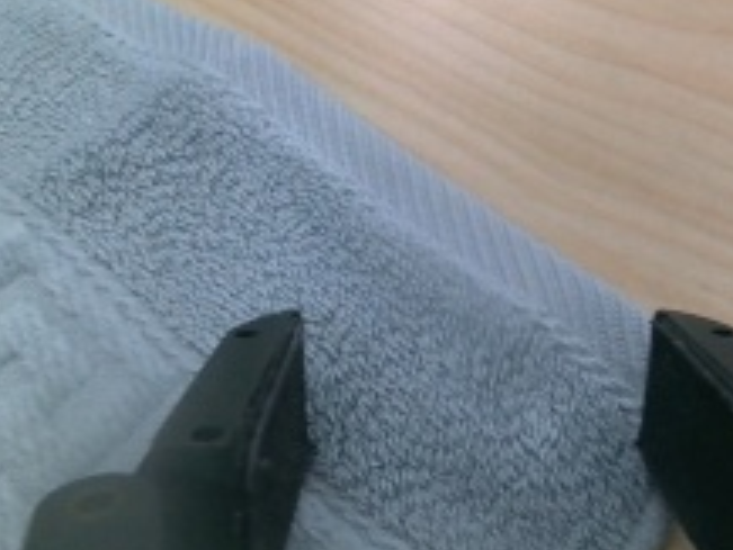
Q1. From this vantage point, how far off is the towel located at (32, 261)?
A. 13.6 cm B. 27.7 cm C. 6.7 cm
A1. A

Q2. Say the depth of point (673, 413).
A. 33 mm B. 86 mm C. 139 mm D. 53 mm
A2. B

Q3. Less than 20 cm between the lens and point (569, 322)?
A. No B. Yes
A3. B

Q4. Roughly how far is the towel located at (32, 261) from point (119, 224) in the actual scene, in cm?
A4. 1.6 cm.

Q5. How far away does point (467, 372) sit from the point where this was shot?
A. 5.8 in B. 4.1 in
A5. B

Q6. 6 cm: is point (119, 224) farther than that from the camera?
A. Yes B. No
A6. A

